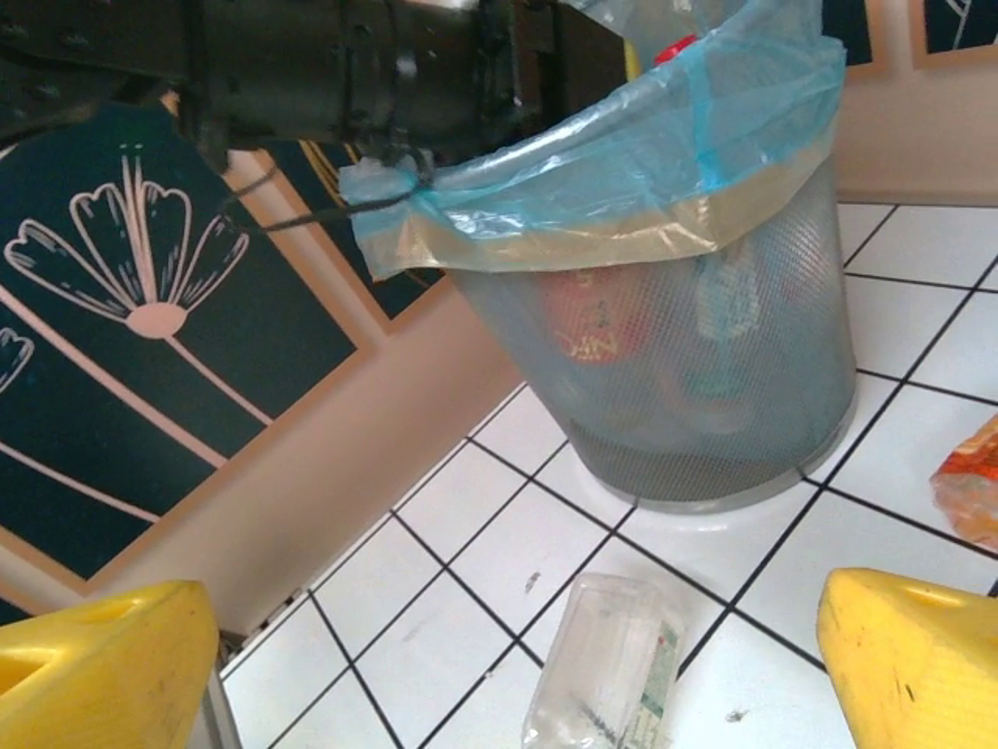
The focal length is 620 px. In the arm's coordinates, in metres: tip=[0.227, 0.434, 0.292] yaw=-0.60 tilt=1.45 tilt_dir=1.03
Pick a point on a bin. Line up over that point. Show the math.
Bin: at (685, 342)
Where the gripper would land: below the image
Error right in the image ≈ 0.045 m
Error up in the image ≈ 0.208 m
Image right, in the arm's axes = (cos(yaw), sin(yaw)) = (cos(-0.60), sin(-0.60)) = (0.825, -0.565)
Image up, in the arm's axes = (-sin(yaw), cos(yaw)) = (0.565, 0.825)
Move = error right × image right + error up × image up = 0.045 × (0.825, -0.565) + 0.208 × (0.565, 0.825) = (0.155, 0.146) m
Goal = tip + move = (0.227, 0.434) + (0.155, 0.146) = (0.382, 0.580) m
Length of the move = √(0.155² + 0.146²) = 0.213 m
Lined up to begin with (within 0.02 m)? 0.213 ≥ 0.02, so no
